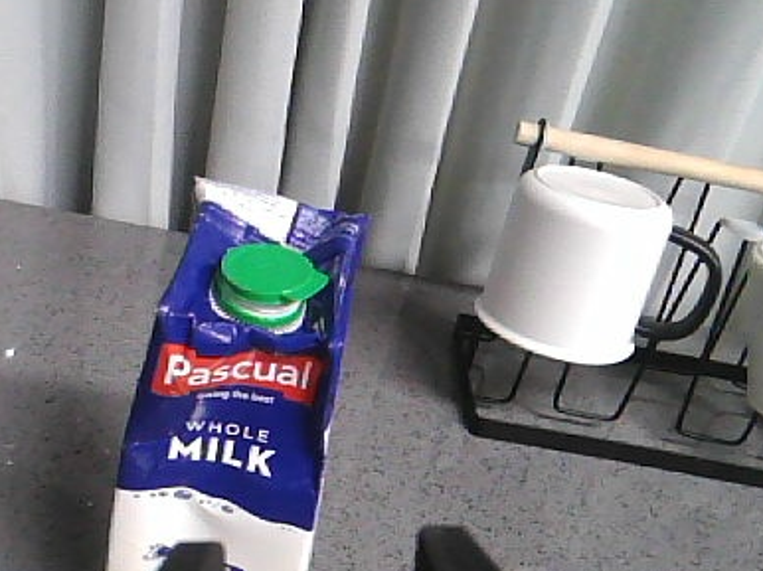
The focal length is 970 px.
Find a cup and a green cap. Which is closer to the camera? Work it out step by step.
Cup: pixel (586, 236), depth: about 51.3 cm
Green cap: pixel (263, 285), depth: about 30.6 cm
Compare the depths: 30.6 < 51.3
Answer: green cap
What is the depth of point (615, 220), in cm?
51.0
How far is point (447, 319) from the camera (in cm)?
72.3
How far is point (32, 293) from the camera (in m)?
0.636
